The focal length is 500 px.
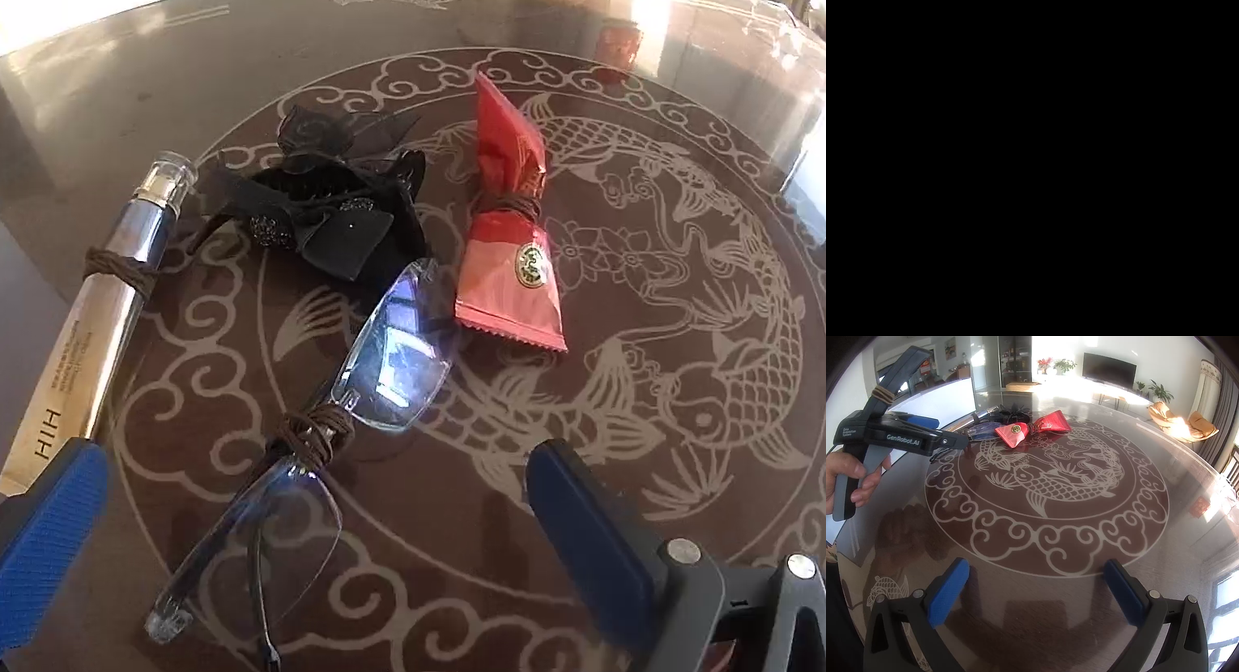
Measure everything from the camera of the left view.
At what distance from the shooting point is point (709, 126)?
0.842ft

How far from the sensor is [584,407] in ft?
0.524

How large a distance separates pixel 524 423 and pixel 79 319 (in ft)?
0.491

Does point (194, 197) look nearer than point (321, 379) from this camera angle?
No

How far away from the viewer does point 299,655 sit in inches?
4.53

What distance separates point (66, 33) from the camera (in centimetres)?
30.9

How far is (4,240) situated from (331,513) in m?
0.204

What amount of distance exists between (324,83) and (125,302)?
0.171m

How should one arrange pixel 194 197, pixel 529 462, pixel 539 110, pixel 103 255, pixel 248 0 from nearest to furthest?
pixel 529 462
pixel 103 255
pixel 194 197
pixel 539 110
pixel 248 0

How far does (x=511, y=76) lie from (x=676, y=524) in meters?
0.242

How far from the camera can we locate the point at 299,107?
0.220 metres

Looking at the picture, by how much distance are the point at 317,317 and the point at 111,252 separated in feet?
0.251

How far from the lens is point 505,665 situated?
118 mm

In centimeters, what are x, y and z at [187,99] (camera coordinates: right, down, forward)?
(-12.4, -13.5, 24.1)

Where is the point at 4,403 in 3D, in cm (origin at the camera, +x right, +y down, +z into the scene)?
(-14.9, 2.9, 14.0)

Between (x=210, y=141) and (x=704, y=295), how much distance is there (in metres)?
0.240

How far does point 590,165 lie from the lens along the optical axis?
0.223 meters

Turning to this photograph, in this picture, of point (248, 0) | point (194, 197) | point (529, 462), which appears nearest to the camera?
point (529, 462)

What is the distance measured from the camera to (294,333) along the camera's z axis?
0.167m

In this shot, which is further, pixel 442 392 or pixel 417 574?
pixel 442 392

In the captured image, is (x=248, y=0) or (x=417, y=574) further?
(x=248, y=0)

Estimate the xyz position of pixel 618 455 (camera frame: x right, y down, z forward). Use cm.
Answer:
(6.8, 3.9, 15.2)

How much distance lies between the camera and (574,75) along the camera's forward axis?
26.9 centimetres
